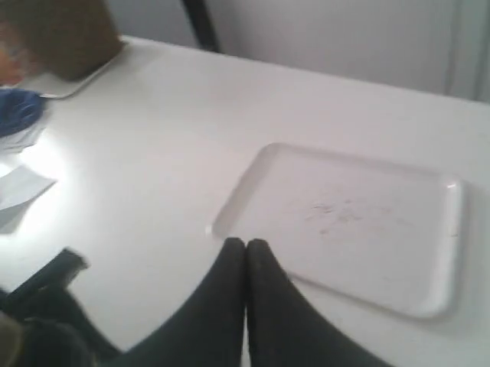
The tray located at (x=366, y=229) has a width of 26.7 cm.
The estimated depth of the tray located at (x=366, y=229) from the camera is 42.7 cm.
